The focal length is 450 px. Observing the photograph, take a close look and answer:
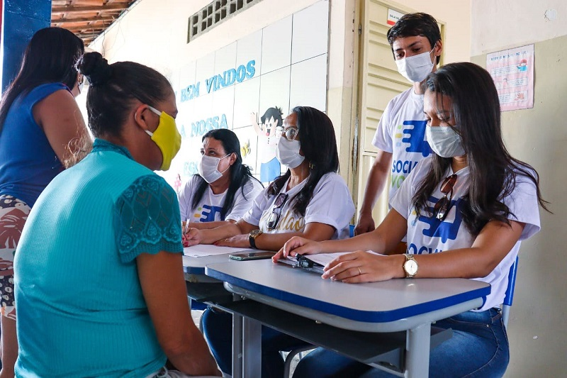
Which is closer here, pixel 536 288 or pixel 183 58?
pixel 536 288

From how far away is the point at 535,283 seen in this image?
167cm

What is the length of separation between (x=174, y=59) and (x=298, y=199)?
4470mm

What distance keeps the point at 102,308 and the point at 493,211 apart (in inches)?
38.1

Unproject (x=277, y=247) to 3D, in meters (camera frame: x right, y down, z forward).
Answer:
(-0.02, 0.23, 1.75)

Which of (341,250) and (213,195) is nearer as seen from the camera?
(341,250)

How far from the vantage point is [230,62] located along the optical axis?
4.49 meters

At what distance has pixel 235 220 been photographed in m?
2.38

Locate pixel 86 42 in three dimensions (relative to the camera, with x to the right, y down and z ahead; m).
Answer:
(-3.90, -2.90, 8.98)

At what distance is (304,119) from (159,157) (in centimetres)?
105

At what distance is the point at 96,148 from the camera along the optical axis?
94 centimetres

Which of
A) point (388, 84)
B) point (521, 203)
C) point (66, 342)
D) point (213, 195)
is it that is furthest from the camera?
point (388, 84)

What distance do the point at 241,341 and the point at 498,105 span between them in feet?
3.35

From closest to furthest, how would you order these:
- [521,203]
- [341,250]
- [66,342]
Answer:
[66,342]
[521,203]
[341,250]

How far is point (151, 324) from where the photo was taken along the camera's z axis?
2.83 ft

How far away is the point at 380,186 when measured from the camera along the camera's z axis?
227 centimetres

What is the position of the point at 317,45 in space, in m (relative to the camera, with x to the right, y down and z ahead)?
(0.25, -1.07, 3.37)

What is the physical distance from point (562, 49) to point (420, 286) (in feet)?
3.78

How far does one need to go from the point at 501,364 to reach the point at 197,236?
127 cm

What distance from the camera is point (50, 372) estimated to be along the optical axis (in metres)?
0.81

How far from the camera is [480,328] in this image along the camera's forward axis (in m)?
1.18

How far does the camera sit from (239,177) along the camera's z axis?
8.34ft

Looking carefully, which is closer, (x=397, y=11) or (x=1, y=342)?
(x=1, y=342)
